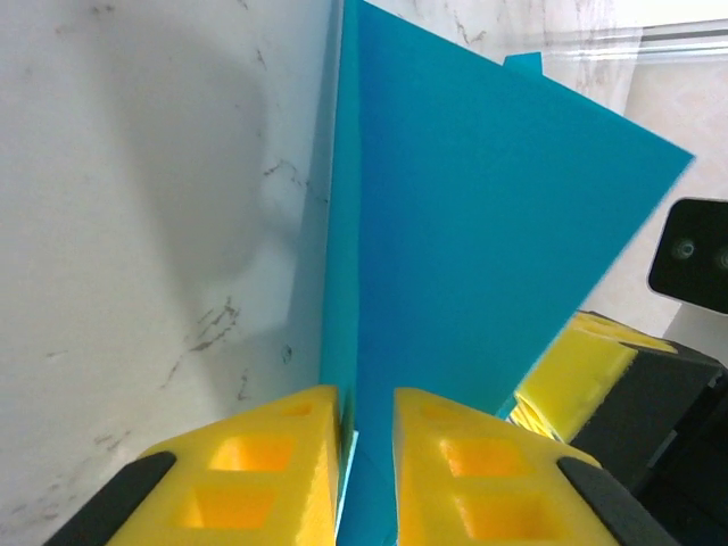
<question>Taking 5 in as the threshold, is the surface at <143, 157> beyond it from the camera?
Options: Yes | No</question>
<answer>No</answer>
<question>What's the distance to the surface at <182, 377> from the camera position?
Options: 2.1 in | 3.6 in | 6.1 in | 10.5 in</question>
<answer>3.6 in</answer>
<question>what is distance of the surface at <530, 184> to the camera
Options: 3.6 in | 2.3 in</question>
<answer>3.6 in</answer>
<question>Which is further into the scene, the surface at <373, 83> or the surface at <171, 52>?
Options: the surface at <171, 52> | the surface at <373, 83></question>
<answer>the surface at <373, 83></answer>
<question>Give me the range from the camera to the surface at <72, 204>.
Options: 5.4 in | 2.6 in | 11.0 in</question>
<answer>2.6 in</answer>
